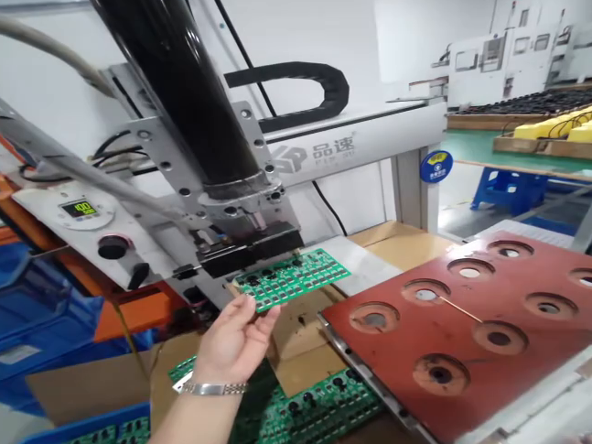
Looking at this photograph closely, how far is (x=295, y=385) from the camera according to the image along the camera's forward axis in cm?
35.3

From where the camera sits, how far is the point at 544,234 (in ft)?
4.316

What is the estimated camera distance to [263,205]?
0.277m

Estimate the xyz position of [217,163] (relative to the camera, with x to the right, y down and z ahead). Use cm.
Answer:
(-6.4, -6.3, 26.2)

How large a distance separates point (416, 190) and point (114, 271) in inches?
22.52

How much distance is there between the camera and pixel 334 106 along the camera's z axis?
478 millimetres

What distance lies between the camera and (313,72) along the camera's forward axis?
0.451 m

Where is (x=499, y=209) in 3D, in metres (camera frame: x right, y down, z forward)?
(1.518, -0.127, 1.998)

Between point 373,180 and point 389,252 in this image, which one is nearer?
point 389,252

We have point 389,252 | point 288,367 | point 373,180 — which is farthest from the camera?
point 373,180

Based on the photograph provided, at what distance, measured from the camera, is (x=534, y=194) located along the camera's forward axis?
1874 millimetres

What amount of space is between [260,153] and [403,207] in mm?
468

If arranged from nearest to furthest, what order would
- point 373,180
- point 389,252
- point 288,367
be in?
point 288,367
point 389,252
point 373,180

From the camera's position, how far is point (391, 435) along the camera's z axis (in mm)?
264

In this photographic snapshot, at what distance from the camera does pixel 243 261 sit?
31.9 cm

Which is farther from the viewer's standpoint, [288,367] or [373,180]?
[373,180]

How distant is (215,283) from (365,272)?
0.271 metres

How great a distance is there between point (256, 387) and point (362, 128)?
0.574m

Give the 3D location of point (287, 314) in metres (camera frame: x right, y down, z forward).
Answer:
(-0.014, 0.217, 0.487)

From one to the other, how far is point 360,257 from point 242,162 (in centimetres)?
38.5

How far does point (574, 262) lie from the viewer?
32.5 centimetres

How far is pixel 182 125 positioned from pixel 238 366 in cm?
28.7
